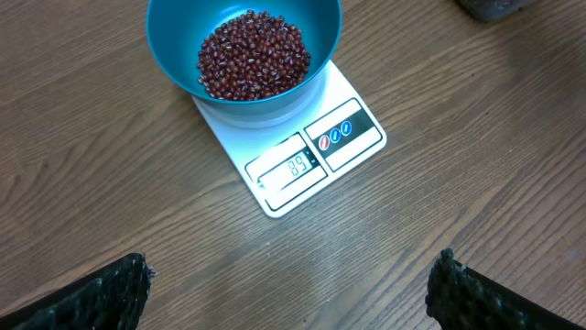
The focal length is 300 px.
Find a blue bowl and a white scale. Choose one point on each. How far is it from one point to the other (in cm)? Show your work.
Blue bowl: at (181, 19), depth ≈ 28.9 cm
White scale: at (294, 148), depth ≈ 31.1 cm
Gap in the image plane ≈ 16.6 cm
Depth gap = 31.1 − 28.9 = 2.2 cm
Total distance = √(gap in the image plane² + depth gap²) = √(16.6² + 2.2²) = 16.7 cm
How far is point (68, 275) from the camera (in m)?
0.296
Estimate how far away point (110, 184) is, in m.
0.320
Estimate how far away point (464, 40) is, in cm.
37.0
